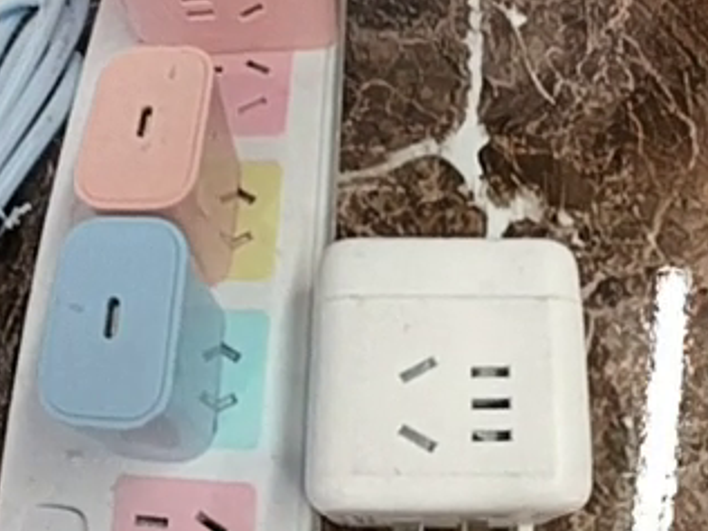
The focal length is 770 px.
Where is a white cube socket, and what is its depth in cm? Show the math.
Position in the image: (446, 370)
Edge pixels: (448, 240), (448, 525)
Size in pixels = 525 - 240 = 285 px
Physical size ≈ 5.8 cm
Distance from the camera = focal length * physical size / size in pixels = 770 * 5.8 / 285 = 15.7 cm
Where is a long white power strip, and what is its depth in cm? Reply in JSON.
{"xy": [63, 491], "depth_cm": 16.8}
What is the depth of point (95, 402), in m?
0.134
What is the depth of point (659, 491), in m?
0.187
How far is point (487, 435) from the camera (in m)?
0.142
